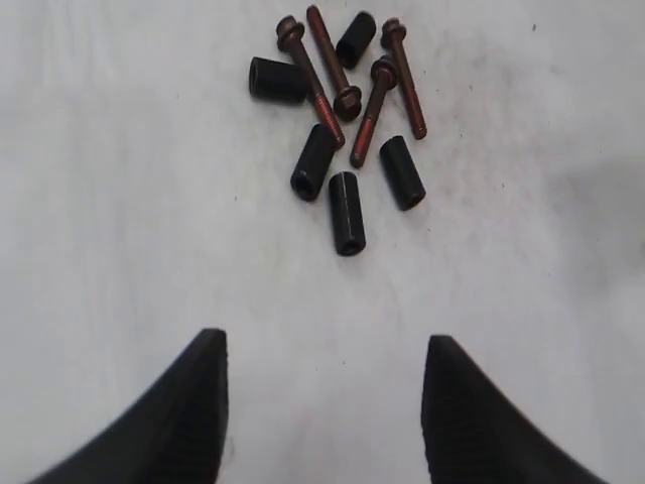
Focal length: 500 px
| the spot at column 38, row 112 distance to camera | 21.5 cm |
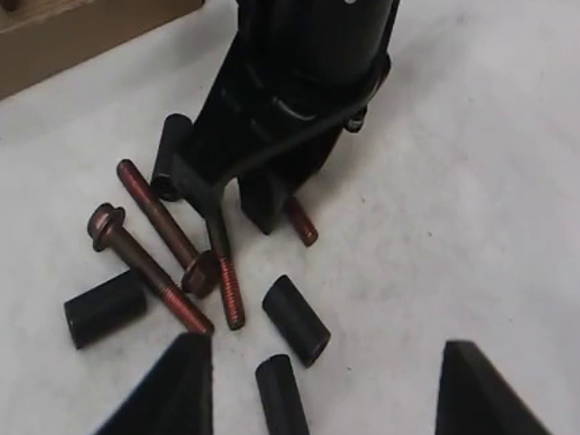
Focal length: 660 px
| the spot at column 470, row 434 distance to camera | 10.0 cm |
